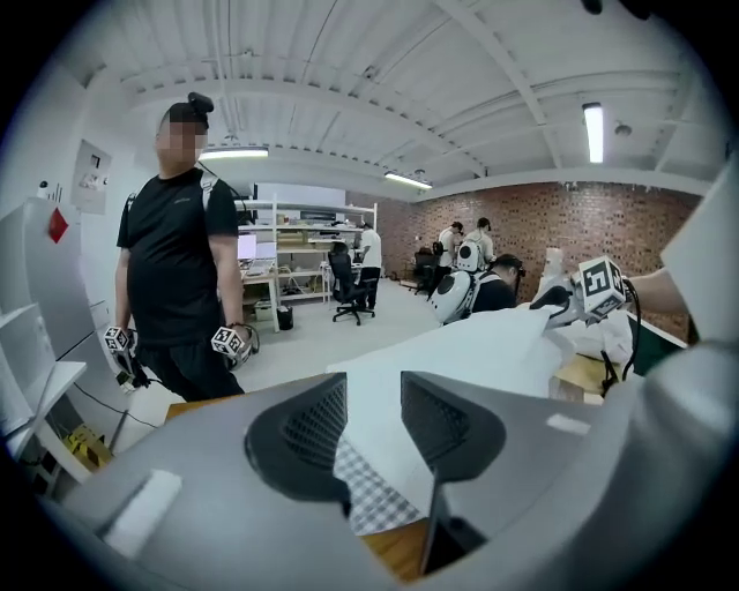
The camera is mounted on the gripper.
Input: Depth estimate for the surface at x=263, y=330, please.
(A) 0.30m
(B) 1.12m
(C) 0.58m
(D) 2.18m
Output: (D) 2.18m
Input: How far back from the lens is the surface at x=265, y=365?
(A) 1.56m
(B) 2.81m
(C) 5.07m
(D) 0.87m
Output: (A) 1.56m
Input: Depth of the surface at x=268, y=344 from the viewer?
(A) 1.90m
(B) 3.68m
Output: (A) 1.90m
